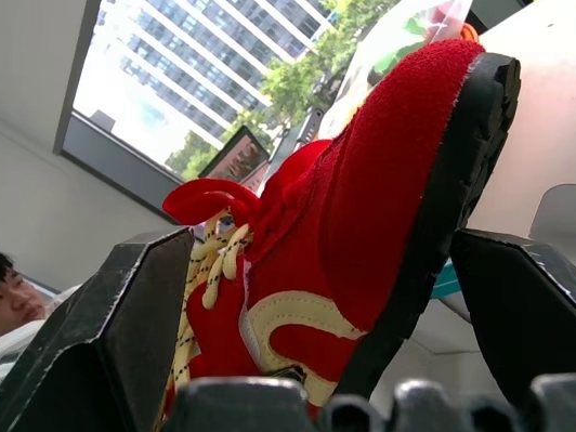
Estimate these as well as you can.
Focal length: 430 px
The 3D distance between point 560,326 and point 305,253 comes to 2.2 inches.
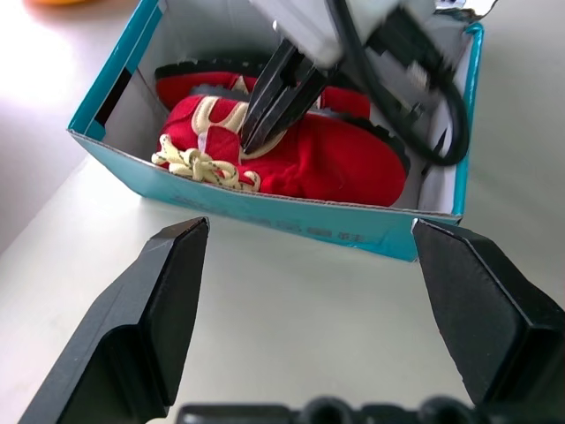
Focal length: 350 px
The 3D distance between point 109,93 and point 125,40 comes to 1.4 inches.
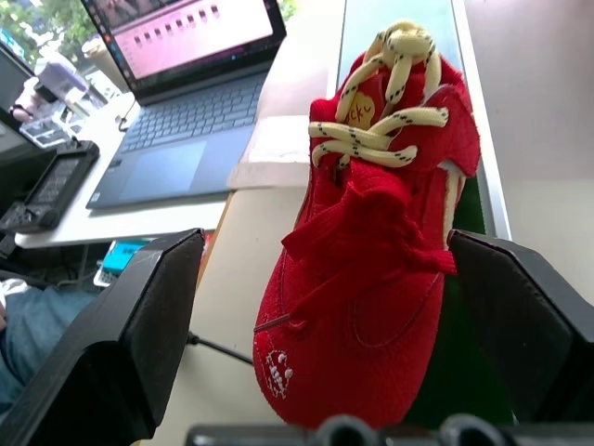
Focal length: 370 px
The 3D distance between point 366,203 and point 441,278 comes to 1.5 inches.
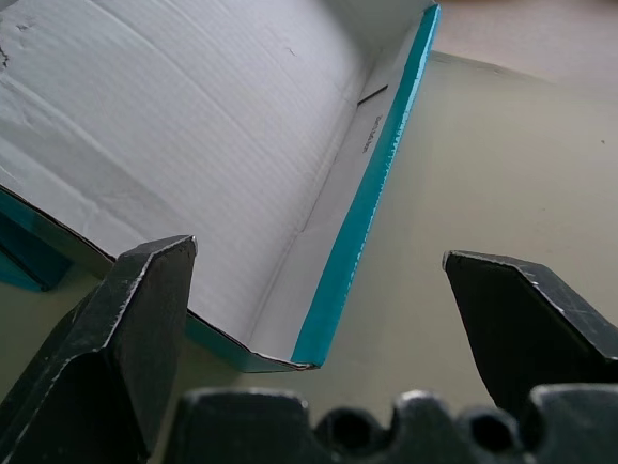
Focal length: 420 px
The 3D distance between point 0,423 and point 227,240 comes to 5.2 inches.
